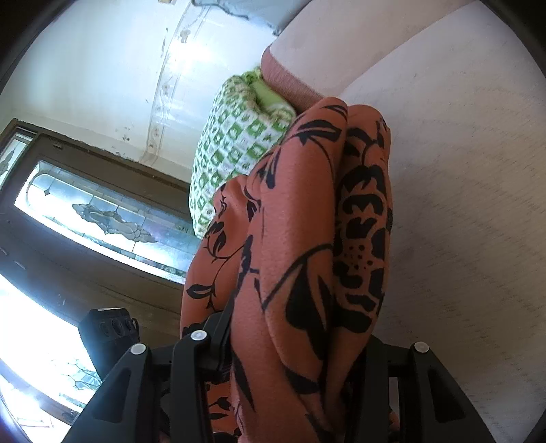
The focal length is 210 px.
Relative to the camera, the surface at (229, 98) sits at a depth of 49.0cm.
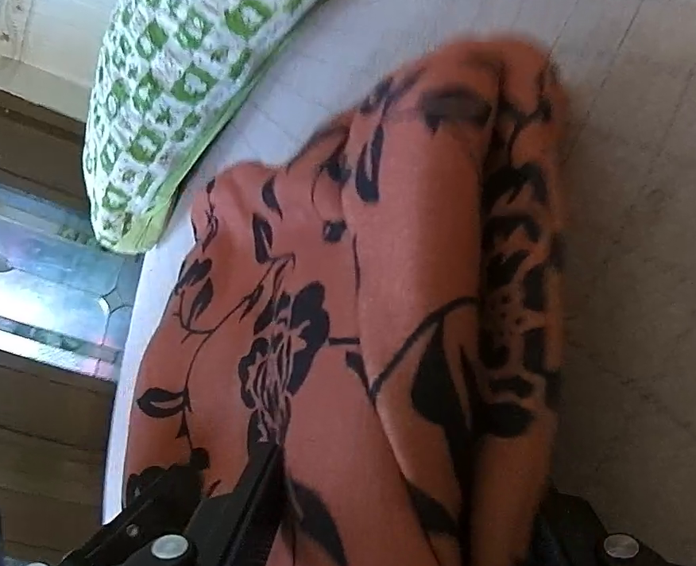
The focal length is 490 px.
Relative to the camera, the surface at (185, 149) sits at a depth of 52.8cm.
